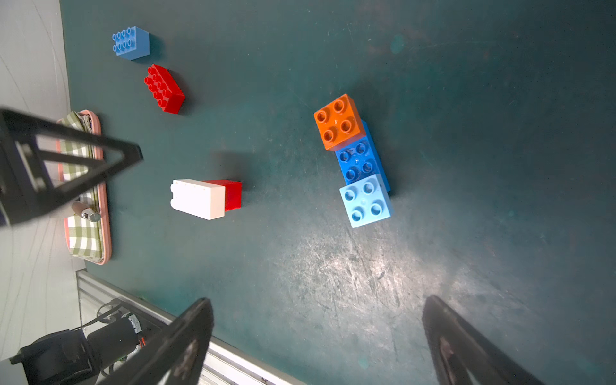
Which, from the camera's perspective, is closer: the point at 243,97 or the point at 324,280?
the point at 324,280

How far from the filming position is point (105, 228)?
0.451 metres

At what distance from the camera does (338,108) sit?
0.174 meters

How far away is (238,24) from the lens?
269mm

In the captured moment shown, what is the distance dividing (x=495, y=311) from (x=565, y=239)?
0.068 meters

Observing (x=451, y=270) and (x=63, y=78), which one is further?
(x=63, y=78)

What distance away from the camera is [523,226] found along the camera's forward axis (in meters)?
0.157

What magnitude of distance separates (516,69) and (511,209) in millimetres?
94

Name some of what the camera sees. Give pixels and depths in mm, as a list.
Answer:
- light-blue brick (365, 201): 169 mm
- orange brick (338, 122): 176 mm
- long blue brick (358, 161): 189 mm
- loose blue brick (130, 43): 344 mm
- long red brick (164, 90): 311 mm

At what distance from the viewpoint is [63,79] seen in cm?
51.6

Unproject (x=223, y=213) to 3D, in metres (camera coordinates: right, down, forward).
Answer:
(-0.097, 0.025, 0.242)

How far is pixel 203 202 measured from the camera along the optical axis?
22.8 cm

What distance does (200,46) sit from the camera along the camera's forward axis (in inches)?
11.90

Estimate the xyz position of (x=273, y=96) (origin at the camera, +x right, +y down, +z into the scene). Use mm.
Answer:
(-42, -101, 250)

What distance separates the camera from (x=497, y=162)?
0.162 metres

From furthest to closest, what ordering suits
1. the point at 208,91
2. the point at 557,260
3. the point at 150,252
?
the point at 150,252
the point at 208,91
the point at 557,260

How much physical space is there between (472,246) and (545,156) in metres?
0.076

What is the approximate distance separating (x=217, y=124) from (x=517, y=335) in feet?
1.197
